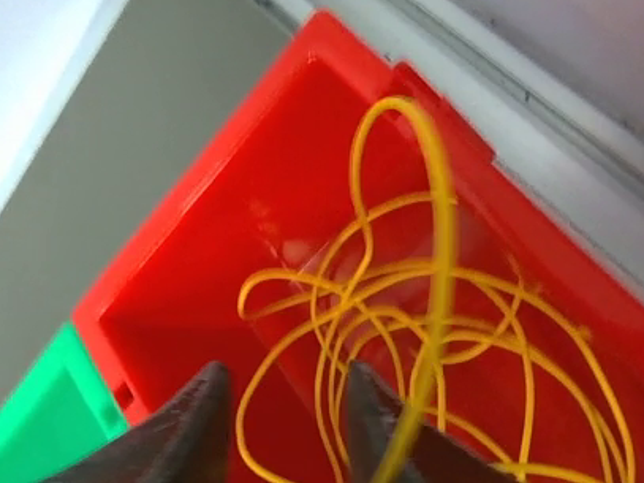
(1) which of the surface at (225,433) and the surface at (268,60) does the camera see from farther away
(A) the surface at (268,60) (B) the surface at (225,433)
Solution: A
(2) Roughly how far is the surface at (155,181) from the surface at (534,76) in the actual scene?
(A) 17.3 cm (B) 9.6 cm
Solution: A
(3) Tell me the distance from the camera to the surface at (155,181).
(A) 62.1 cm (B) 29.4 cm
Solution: B
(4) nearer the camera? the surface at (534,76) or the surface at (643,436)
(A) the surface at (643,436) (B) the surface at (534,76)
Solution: A
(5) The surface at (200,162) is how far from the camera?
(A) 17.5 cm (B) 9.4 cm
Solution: A
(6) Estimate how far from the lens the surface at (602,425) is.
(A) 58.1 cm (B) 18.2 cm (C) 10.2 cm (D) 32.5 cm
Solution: B
